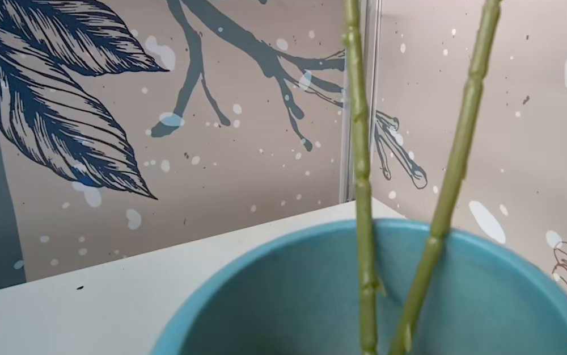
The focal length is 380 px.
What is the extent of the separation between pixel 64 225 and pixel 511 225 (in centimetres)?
55.3

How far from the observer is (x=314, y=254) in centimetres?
9.2

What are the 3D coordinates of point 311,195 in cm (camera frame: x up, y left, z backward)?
(-2.8, -5.4, -69.2)

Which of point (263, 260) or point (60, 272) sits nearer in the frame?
point (263, 260)

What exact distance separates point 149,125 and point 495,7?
0.531 metres

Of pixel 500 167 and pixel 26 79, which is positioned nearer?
pixel 500 167

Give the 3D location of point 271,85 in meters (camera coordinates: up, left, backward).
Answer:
(0.134, 0.014, -0.606)

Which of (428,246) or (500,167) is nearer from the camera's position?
(428,246)

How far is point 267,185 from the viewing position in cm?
65.5

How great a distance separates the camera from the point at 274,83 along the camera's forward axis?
60.5cm

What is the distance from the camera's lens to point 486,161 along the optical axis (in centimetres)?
45.0

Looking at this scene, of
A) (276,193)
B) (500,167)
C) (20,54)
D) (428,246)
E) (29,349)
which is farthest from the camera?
(276,193)

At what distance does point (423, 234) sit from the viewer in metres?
0.085

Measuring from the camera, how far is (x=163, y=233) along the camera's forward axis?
611 millimetres

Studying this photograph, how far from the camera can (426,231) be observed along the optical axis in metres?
0.085

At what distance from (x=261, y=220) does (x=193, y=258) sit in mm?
173

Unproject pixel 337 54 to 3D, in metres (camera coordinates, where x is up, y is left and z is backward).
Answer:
(0.194, -0.092, -0.631)

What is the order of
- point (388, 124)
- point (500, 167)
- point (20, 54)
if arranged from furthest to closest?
point (388, 124) → point (20, 54) → point (500, 167)

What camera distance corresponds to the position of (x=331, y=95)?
0.650 meters

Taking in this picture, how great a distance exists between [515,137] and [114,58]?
49.7 cm

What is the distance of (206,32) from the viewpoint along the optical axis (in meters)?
0.550

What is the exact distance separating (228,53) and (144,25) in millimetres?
104

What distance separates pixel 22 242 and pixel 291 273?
54.6 centimetres
